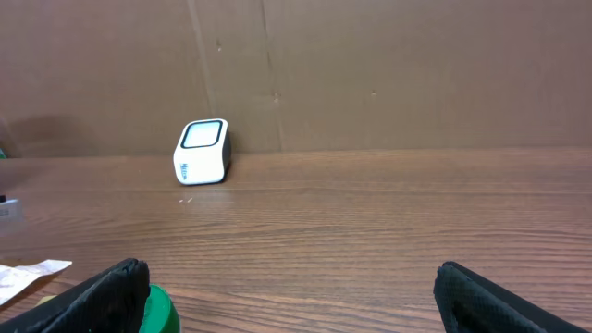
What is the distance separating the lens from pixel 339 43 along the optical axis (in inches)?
21.26

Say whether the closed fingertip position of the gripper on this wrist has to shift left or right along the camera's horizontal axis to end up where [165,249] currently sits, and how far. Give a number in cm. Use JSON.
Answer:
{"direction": "left", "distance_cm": 17.1}

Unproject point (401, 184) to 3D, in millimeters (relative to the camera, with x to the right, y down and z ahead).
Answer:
(176, 31, 486)

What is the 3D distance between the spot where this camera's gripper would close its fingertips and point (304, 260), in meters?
0.271

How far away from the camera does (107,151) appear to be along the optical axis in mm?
769

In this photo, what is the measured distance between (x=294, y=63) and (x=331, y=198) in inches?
10.70

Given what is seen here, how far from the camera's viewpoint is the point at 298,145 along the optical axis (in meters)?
0.645

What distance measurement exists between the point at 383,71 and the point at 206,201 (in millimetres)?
388

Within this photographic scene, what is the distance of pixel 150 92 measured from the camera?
66.3 cm

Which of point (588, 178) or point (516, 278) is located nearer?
point (516, 278)

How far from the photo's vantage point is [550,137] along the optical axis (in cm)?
53.6

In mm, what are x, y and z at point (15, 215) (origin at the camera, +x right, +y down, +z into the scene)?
(-489, 89, 522)

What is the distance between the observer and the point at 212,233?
0.420 m

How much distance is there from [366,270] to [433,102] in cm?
36.6

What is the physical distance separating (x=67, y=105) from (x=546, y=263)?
957mm

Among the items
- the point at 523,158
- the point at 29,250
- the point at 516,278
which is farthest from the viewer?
the point at 523,158

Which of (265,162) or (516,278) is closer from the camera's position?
(516,278)

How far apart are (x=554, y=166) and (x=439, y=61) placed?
25.3 cm

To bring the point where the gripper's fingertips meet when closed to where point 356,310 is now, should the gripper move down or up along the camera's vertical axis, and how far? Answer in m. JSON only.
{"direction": "down", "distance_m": 0.105}

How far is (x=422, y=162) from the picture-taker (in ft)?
1.786

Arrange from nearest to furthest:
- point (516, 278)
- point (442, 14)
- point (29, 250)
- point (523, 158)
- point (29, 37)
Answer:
point (516, 278), point (29, 250), point (442, 14), point (523, 158), point (29, 37)

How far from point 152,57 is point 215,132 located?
227 millimetres

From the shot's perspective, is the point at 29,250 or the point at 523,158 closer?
the point at 29,250

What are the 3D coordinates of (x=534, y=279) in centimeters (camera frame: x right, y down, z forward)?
(24.1, 11.4, 29.7)

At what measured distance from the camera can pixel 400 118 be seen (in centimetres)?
57.6

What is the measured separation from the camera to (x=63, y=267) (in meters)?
0.381

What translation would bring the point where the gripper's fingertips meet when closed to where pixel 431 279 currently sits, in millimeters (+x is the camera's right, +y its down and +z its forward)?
(144, 84, 215)
